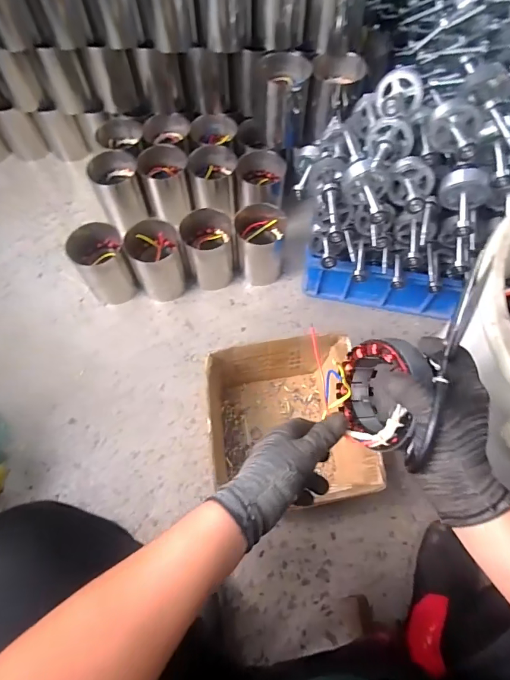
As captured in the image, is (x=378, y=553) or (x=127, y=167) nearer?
(x=378, y=553)

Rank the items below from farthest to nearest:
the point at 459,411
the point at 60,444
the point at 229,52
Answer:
1. the point at 229,52
2. the point at 60,444
3. the point at 459,411

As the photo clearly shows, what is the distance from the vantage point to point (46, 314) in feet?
3.198

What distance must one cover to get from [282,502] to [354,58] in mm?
961

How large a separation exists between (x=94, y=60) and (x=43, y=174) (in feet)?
1.261

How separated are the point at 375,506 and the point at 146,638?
0.595 m

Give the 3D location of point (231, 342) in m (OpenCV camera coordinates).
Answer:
(-0.055, 0.006, 0.939)

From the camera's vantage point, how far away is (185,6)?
85.4 centimetres

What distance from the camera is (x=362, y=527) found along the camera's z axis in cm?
77.6

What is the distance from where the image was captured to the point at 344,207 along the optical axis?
75.7 centimetres

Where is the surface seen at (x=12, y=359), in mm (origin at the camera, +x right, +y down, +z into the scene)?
(-558, 46, 925)

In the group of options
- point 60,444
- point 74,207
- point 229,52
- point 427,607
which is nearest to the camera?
point 427,607

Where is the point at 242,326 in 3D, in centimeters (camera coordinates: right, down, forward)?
(-3.1, -3.2, 96.6)

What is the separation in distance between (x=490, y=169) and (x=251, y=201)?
0.532m

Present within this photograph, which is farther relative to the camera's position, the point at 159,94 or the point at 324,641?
the point at 159,94

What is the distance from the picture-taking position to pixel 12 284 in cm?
101.7

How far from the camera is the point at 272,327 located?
96.9 cm

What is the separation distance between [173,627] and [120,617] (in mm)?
43

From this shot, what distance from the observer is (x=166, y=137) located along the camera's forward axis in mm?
1087

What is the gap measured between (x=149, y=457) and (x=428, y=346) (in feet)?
2.032

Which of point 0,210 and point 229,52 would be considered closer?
point 229,52

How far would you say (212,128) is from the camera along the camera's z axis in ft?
3.496

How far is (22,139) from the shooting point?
1.138m
